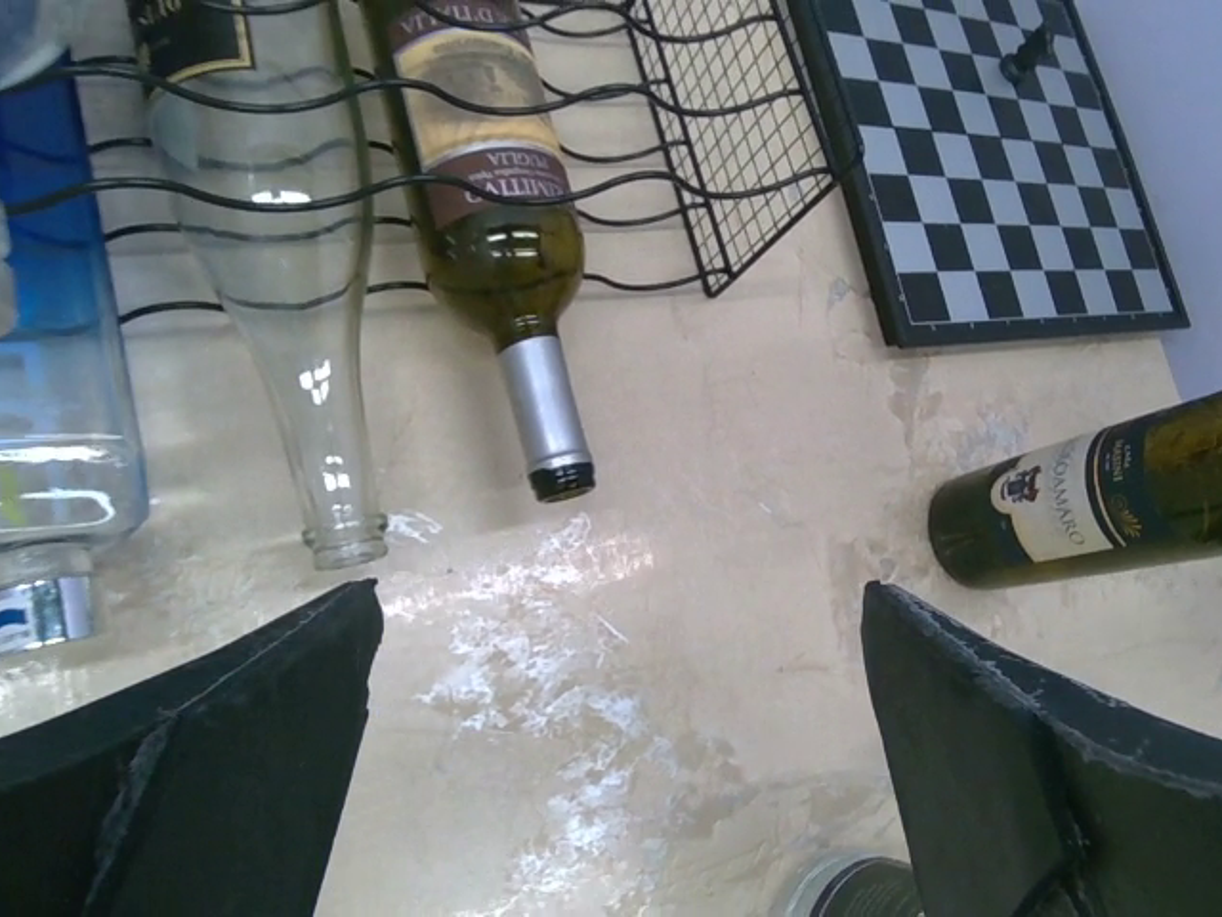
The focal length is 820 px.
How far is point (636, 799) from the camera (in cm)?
39.1
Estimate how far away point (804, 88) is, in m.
0.55
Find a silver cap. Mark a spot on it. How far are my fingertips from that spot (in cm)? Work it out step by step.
Where the fingertips would meet: at (619, 600), depth ≈ 14.8 cm
Silver cap: at (35, 612), depth ≈ 25.6 cm
Forward = object depth - fingertip depth = 25.6 - 14.8 = 10.8 cm
Right of the fingertips ≈ -19.1 cm
Down from the fingertips ≈ 2.2 cm
Total distance = √(forward² + right² + down²) = √(10.8² + (-19.1)² + 2.2²) = 22.1 cm
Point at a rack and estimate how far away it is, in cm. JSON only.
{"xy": [743, 153], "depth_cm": 52.1}
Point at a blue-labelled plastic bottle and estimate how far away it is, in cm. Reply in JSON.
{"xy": [12, 402], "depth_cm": 26.0}
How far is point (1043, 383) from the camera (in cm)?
59.3
